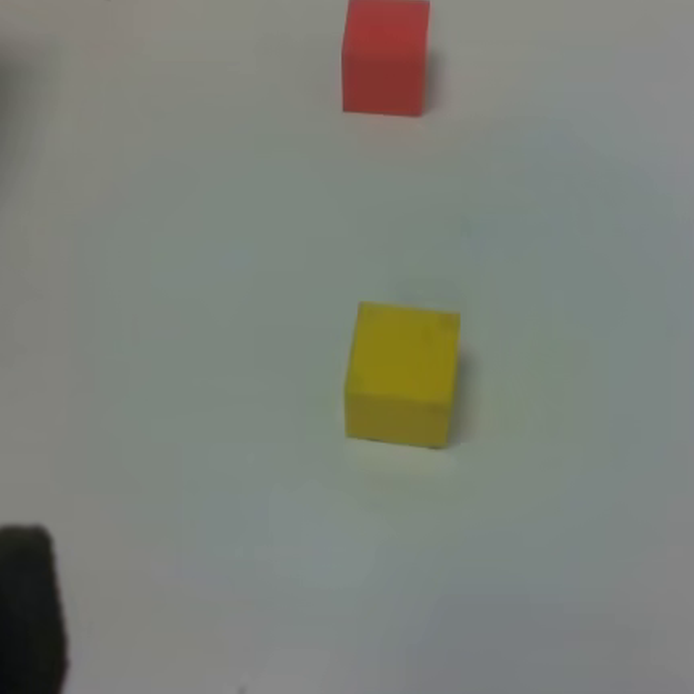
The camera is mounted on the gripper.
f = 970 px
To center the gripper on the yellow cube at pixel (401, 374), go left or right?

right

how far ahead of the gripper tips is the yellow cube at pixel (401, 374) along its axis
I need it in inches. A rough figure will do.

9 inches

Let me know the depth of the red block. I need it in inches. A rough figure will do.

19 inches

